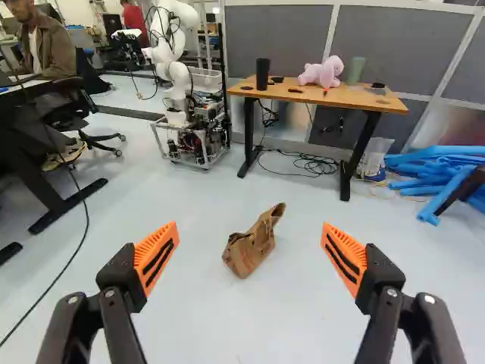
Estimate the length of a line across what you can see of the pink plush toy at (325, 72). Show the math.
Actual size ≈ 24.5 cm
Endpoints: (304, 72), (342, 72)
Size in the image = 342 − 304 = 38 px
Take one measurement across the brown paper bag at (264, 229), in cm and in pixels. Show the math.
Actual size ≈ 41.7 cm
Endpoints: (228, 266), (284, 210)
Size in the image = √((284 − 228)² + (266 − 210)²) = 79 px
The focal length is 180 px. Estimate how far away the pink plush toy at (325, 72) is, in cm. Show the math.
Depth = focal length × actual size ÷ size in the image = 180 × 24.5 ÷ 38 = 116.1 cm
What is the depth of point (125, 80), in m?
4.347
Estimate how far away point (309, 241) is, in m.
1.126
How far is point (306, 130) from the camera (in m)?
1.717
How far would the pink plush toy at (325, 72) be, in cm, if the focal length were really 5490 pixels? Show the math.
Depth = focal length × actual size ÷ size in the image = 5490 × 24.5 ÷ 38 = 3539.6 cm
